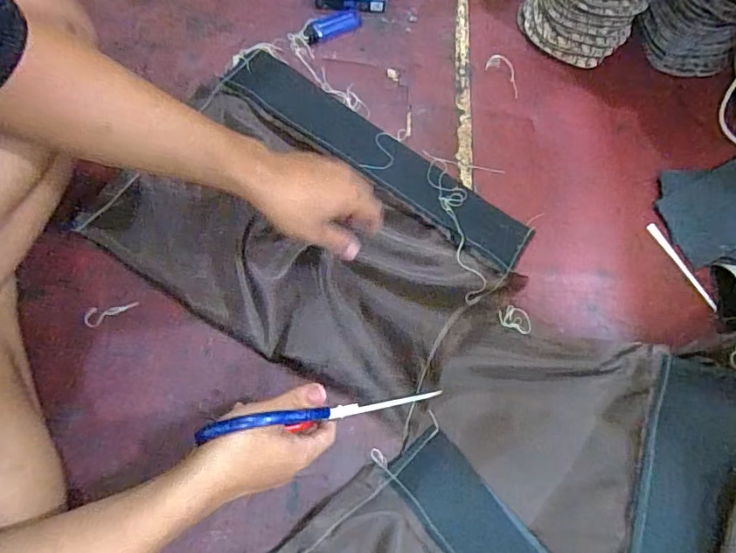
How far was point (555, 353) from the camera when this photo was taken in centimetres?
56.1

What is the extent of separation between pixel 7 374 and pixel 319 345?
28.3 centimetres

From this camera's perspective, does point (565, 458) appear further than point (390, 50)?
No

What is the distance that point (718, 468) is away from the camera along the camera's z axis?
19.89 inches

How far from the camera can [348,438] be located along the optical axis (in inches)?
20.89

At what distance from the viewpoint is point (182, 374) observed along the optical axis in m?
0.538

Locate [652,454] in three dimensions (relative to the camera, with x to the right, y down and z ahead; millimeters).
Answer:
(292, 182, 528)

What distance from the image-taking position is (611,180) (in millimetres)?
655

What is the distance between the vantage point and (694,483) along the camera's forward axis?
20.02 inches

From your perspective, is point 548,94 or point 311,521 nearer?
point 311,521

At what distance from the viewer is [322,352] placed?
534mm

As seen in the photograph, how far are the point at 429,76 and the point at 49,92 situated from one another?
45.4 cm

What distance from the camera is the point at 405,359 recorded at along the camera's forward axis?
0.529 metres

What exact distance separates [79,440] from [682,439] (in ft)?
1.975

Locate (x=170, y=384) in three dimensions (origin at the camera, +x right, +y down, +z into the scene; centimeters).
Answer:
(-20.5, 11.2, 53.4)

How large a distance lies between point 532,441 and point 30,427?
474mm

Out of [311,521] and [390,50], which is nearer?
[311,521]

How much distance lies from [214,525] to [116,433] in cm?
13.3

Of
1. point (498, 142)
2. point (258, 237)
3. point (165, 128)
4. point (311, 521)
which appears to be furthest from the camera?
point (498, 142)

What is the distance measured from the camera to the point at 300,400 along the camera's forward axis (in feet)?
1.413

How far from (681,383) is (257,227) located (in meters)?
0.482

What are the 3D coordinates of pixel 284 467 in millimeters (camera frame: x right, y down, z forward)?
(-68, 156, 422)

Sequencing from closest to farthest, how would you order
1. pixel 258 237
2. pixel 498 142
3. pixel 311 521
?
pixel 311 521, pixel 258 237, pixel 498 142
